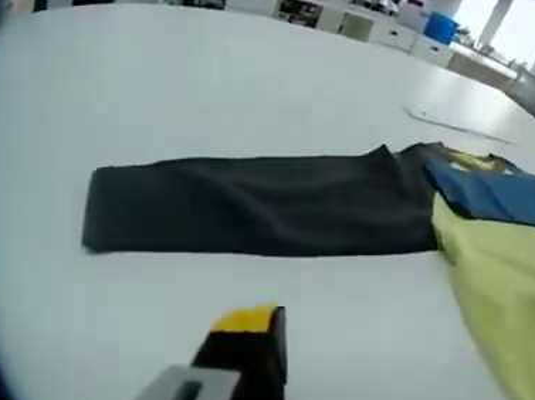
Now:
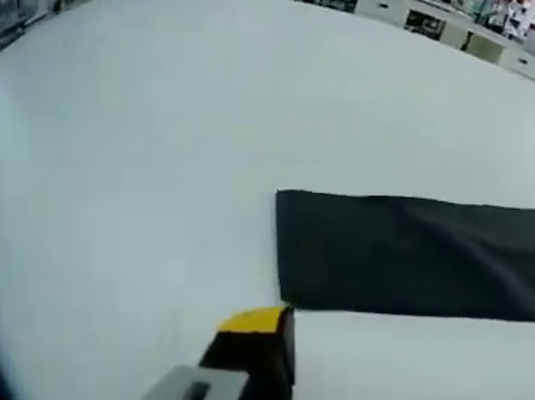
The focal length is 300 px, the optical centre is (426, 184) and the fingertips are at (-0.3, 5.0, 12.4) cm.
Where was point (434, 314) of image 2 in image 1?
[193, 250]
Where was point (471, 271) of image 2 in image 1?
[233, 213]
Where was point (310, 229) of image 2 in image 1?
[111, 194]
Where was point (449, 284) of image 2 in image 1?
[210, 225]
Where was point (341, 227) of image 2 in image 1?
[133, 189]
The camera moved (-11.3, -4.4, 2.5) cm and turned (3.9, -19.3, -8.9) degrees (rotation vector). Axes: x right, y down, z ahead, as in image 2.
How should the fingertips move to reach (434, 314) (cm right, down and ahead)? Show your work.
Same point in image 1: (193, 250)
Lens distortion: too large to triangulate
Estimated depth ≈ 17.3 cm
Right of the camera ≈ 0.5 cm
Down from the camera ≈ 8.0 cm
From the fingertips = (right, down, depth) - fingertips = (0.5, 8.0, 17.3) - (-0.3, 5.0, 12.4) = (0.8, 3.0, 4.9) cm
Between the fingers? no
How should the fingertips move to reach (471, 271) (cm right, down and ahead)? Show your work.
Same point in image 1: (233, 213)
Lens distortion: too large to triangulate
Estimated depth ≈ 20.8 cm
Right of the camera ≈ 3.3 cm
Down from the camera ≈ 6.3 cm
From the fingertips = (right, down, depth) - fingertips = (3.3, 6.3, 20.8) - (-0.3, 5.0, 12.4) = (3.6, 1.3, 8.4) cm
Between the fingers? no
